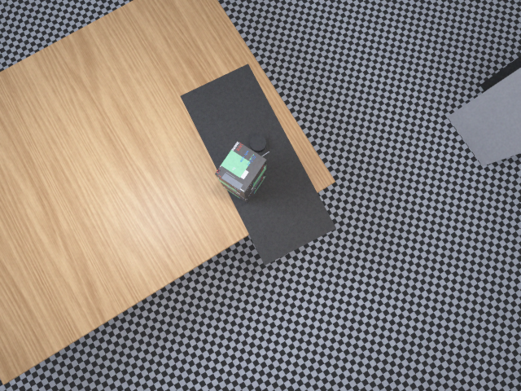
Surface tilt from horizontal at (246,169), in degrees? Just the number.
0

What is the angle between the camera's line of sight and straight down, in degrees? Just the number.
8

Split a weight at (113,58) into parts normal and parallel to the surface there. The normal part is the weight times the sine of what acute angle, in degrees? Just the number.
90

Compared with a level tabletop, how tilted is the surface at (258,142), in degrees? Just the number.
0

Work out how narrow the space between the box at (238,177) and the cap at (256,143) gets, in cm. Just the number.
4.9

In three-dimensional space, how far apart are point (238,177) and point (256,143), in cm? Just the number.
26.2

